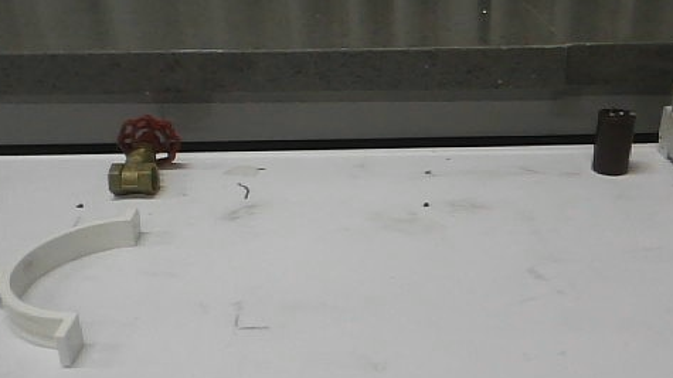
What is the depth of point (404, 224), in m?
0.523
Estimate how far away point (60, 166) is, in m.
0.639
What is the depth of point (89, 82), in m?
0.627
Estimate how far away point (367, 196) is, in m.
0.571
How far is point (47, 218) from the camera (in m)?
0.538
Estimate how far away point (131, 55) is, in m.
0.621
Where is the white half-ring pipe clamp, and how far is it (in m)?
(33, 320), 0.387 m
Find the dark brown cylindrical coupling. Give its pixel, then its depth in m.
(612, 128), 0.576 m
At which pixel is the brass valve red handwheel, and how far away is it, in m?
(148, 140), 0.600 m
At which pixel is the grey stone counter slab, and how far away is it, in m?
(2, 30), 1.284 m
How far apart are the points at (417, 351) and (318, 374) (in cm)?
5.6
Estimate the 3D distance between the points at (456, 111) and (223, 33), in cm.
73.9
